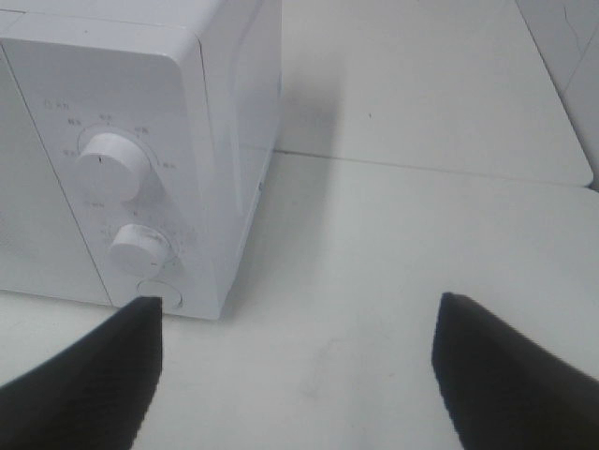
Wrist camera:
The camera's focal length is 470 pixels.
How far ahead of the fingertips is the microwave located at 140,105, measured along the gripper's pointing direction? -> Approx. 15.2 centimeters
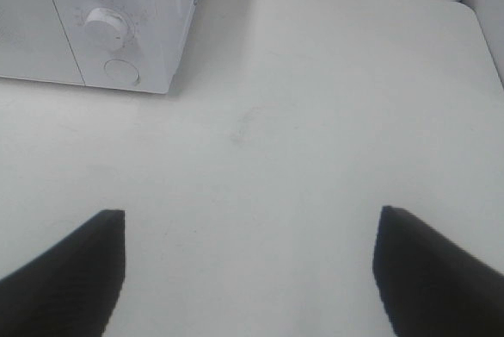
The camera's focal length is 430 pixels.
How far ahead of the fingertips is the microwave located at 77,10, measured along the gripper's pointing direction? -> Approx. 30.8 centimeters
